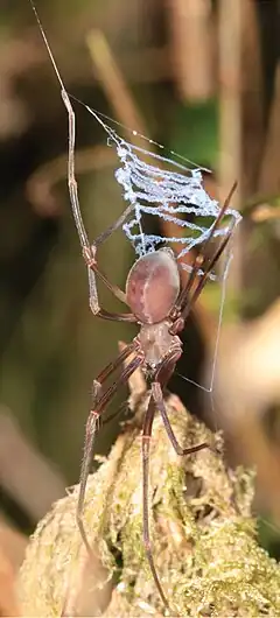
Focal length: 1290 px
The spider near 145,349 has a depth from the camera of 136 mm.
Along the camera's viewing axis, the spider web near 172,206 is 150 mm out.
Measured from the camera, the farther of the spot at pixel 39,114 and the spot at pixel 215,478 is the spot at pixel 39,114.
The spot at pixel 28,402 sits 202 mm from the camera.
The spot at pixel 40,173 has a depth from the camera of 200 mm.
